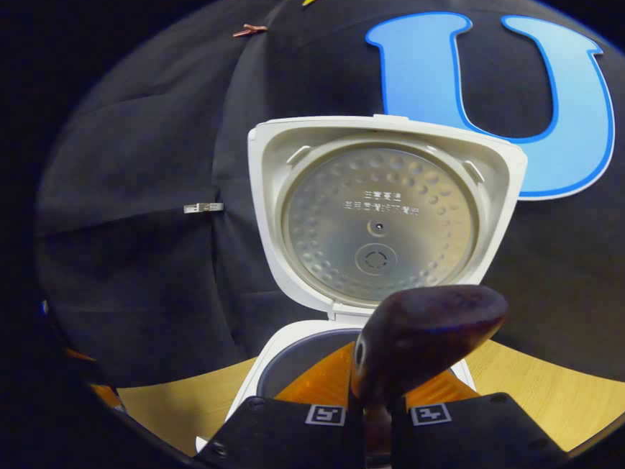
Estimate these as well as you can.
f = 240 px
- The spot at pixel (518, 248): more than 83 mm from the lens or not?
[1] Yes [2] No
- 1
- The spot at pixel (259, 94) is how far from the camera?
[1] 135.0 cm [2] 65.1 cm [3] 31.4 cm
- 3
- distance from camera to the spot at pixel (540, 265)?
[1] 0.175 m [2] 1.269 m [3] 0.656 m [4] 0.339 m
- 1
